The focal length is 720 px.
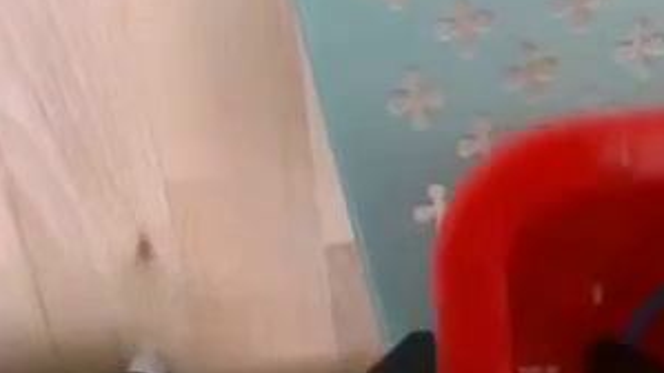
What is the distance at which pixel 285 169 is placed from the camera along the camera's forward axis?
0.247 meters

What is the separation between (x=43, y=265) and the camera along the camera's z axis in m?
0.253

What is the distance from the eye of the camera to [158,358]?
0.264 meters

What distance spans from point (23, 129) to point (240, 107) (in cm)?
6.6

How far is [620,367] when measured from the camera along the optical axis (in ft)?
0.282

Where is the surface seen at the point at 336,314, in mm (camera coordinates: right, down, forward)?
(2, 46, 262)

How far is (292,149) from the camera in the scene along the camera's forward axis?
24.5 cm

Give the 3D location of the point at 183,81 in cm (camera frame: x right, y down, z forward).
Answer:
(-4.5, -3.2, 23.8)

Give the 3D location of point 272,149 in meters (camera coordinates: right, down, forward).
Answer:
(-0.018, -0.012, 0.245)

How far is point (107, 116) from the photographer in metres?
0.241

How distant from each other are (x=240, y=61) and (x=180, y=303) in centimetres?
8.6

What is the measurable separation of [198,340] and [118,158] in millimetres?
69

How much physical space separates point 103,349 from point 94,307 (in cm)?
1.6

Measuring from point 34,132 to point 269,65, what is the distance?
7.5 centimetres

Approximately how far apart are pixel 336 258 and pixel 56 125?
9.7 cm

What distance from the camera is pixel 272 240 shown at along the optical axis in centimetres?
25.3

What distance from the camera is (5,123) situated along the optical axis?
241mm

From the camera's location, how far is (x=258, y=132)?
243 millimetres
